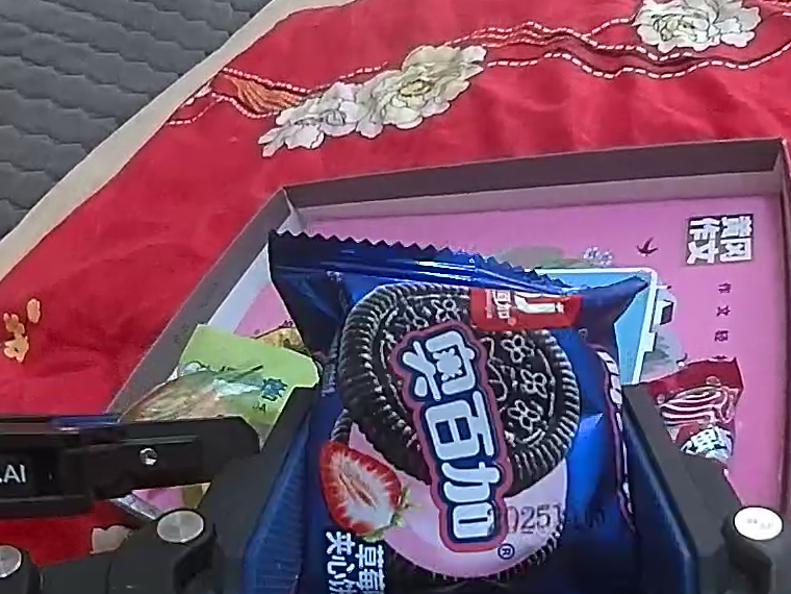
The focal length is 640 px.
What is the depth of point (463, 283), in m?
0.107
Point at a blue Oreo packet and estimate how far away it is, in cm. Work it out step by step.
Location: (464, 449)
Edges: (308, 445), (622, 436)
Size in the image = √((622 − 308)² + (445 − 436)²) = 314 px
Actual size ≈ 5.0 cm
Distance from the camera = focal length × actual size / size in the image = 640 × 5.0 / 314 = 10.2 cm
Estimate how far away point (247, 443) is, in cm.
17.0
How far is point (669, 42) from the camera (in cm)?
41.2
